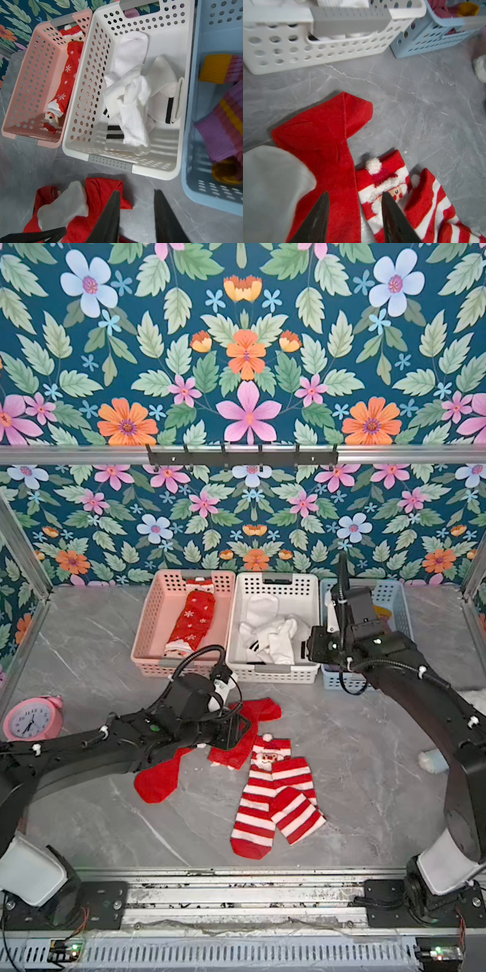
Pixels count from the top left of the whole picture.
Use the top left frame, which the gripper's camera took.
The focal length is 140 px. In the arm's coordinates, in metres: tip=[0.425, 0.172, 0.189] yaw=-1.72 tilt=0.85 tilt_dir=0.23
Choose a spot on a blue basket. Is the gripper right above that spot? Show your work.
Blue basket: pixel (206, 191)
Going straight down, the gripper lands at: (170, 179)
Gap right in the image ≈ 0.053 m
Gap up in the image ≈ -0.006 m
Image right, in the arm's axes = (cos(yaw), sin(yaw)) = (cos(-1.72), sin(-1.72)) = (-0.149, -0.989)
Image up, in the arm's axes = (-sin(yaw), cos(yaw)) = (0.989, -0.149)
Move = gap right × image right + gap up × image up = 0.053 × (-0.149, -0.989) + (-0.006) × (0.989, -0.149) = (-0.014, -0.052) m
Goal = tip + move = (0.425, 0.172) + (-0.014, -0.052) = (0.411, 0.120) m
Distance to move = √((-0.014)² + (-0.052)²) = 0.054 m
Lined up (within 0.02 m)? 0.054 ≥ 0.02, so no
